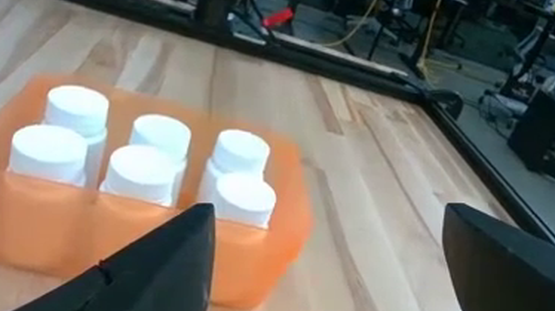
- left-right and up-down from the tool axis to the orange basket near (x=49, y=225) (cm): left: 13; down: 7
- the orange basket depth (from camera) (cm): 24
